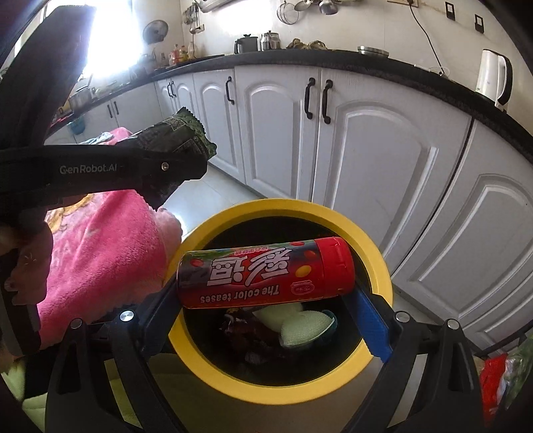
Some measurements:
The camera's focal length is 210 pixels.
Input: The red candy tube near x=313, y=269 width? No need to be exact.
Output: Around 3 cm
